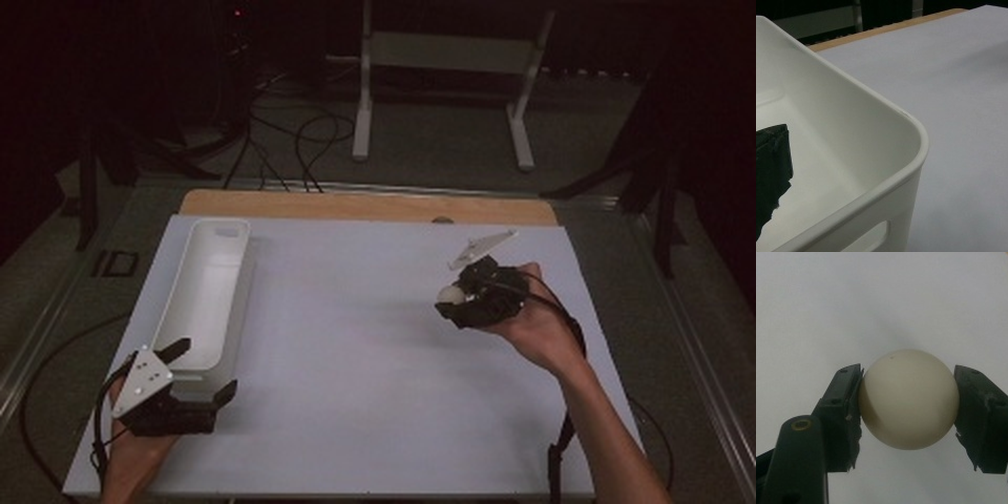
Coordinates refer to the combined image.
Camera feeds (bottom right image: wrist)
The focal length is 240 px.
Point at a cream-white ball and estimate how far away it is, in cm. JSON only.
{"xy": [908, 400], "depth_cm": 8.1}
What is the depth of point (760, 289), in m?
0.264
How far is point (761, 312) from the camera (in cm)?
25.6
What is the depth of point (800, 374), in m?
0.240
